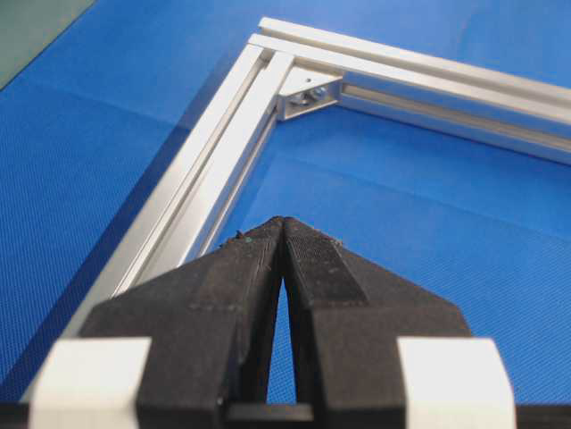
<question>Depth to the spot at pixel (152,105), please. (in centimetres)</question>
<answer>34.1 cm</answer>
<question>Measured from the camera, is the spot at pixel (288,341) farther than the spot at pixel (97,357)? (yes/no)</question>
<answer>yes</answer>
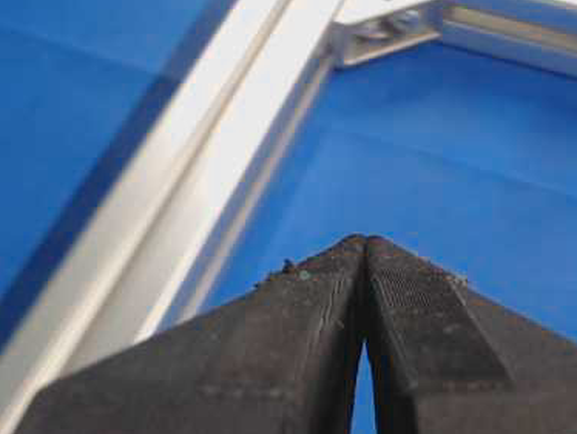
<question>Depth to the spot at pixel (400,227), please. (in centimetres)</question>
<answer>29.1 cm</answer>
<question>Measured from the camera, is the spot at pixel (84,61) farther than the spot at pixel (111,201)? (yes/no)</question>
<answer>yes</answer>
